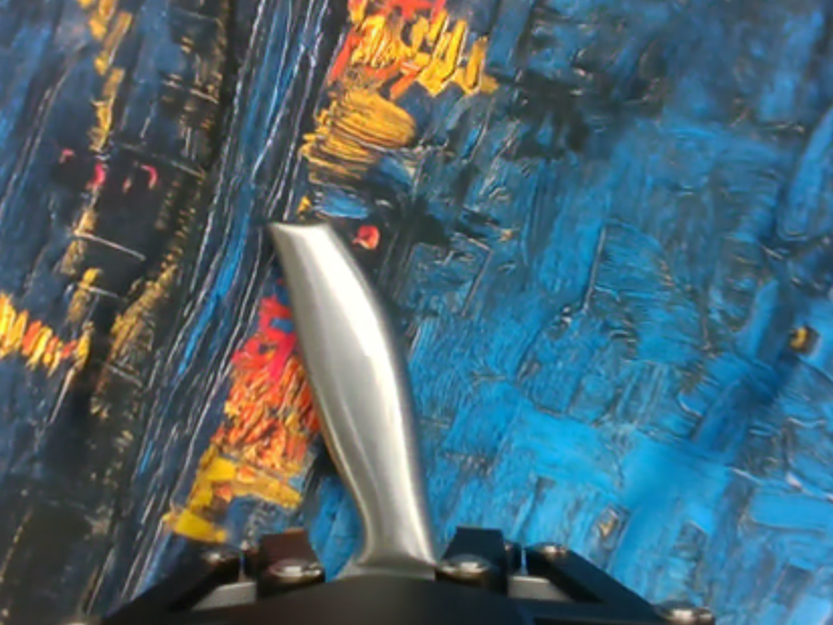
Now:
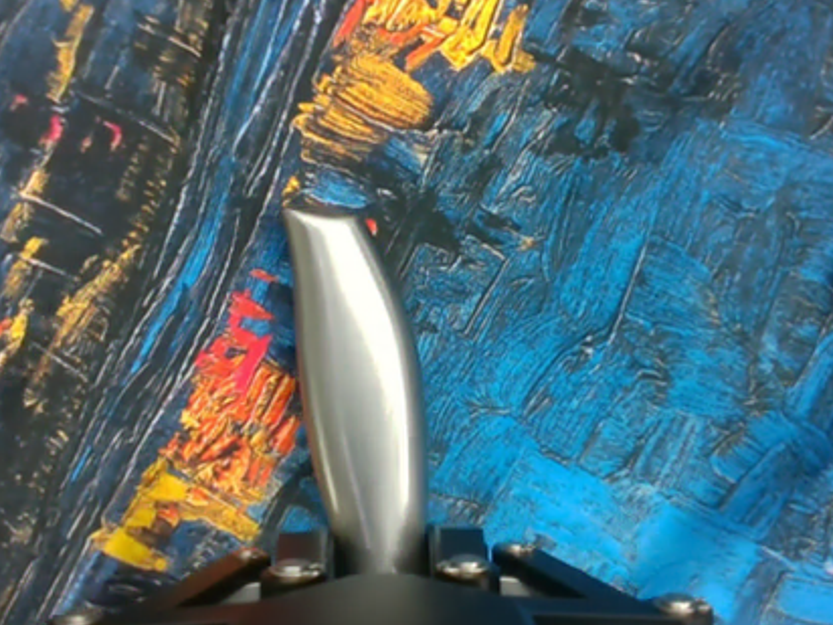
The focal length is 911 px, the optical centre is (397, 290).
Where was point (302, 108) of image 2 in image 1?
[306, 138]
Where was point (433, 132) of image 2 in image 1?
[419, 149]
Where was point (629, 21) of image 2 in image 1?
[572, 43]
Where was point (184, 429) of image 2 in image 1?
[228, 418]
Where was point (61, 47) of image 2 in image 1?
[99, 106]
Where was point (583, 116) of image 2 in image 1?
[542, 124]
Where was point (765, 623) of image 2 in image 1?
[742, 533]
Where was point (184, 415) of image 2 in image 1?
[227, 406]
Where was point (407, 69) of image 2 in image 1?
[391, 98]
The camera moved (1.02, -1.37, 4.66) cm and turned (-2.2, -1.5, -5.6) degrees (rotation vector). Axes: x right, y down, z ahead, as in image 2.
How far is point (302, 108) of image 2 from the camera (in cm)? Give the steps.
Match in image 1: (306, 138)
Lens distortion: small
Without the rotation = (306, 138) rotated by (2.2, 1.5, 5.6) degrees = (346, 95)
Shift in x = 346 - 302 = 44 px
Pixels from centre = 346 - 397 = -51 px
Depth = (focal length * move right - pixels from centre * move ahead) / shift = (911 * 1.02 - (-51) * 4.66) / 44 = (929.22 - (-237.66)) / 44 = 1166.88 / 44 = 26.5 cm
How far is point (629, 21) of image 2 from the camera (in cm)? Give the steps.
Match in image 1: (572, 43)
Lens distortion: small
Without the rotation = (572, 43) rotated by (2.2, 1.5, 5.6) degrees = (624, 23)
Shift in x = 624 - 629 = -5 px, too small to triangulate
Estimated depth: about 26.1 cm
